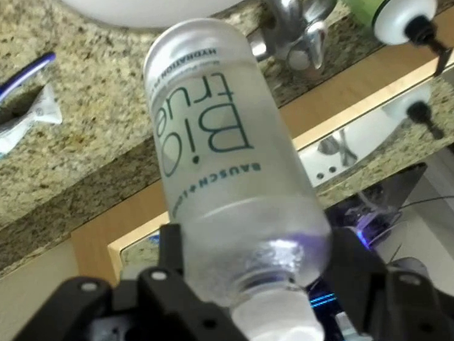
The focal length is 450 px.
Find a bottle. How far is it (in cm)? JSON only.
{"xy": [244, 208], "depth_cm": 15.0}
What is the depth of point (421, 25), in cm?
47.7
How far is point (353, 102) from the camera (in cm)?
53.3
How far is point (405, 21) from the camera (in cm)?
48.2
